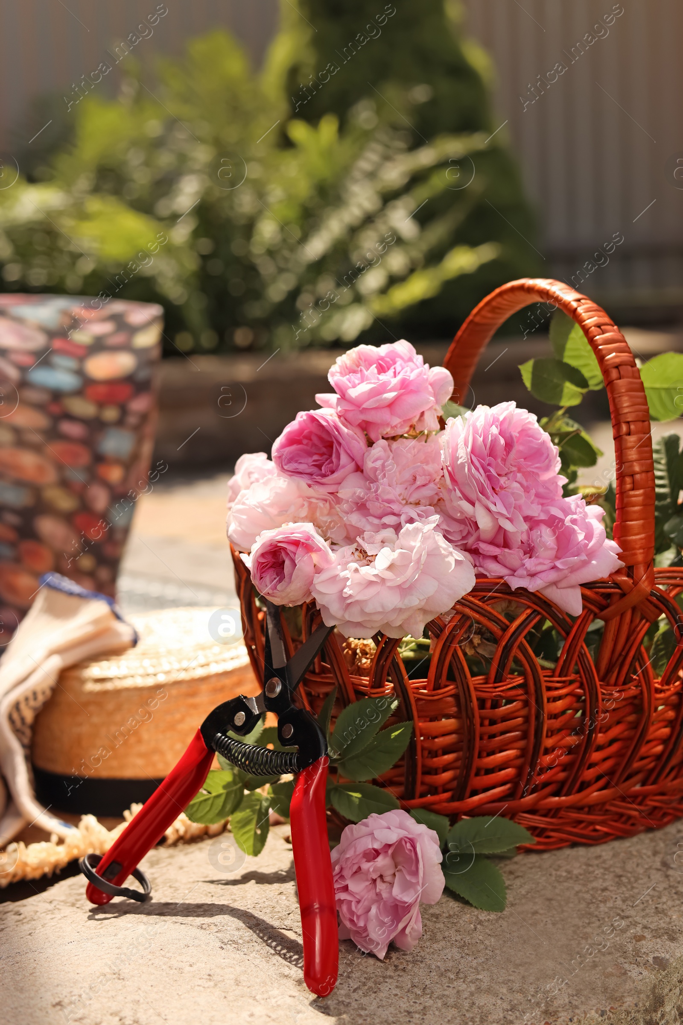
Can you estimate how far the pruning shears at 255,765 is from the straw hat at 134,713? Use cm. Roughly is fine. approx. 25 centimeters
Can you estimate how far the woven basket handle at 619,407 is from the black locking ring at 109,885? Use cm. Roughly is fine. approx. 37 centimeters
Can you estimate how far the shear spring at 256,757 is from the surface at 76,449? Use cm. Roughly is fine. approx. 55 centimeters
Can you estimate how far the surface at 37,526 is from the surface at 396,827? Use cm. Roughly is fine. approx. 57 centimeters
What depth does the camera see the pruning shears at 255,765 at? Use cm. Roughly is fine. approx. 71 centimeters
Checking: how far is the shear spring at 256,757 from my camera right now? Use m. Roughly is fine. approx. 0.71 meters
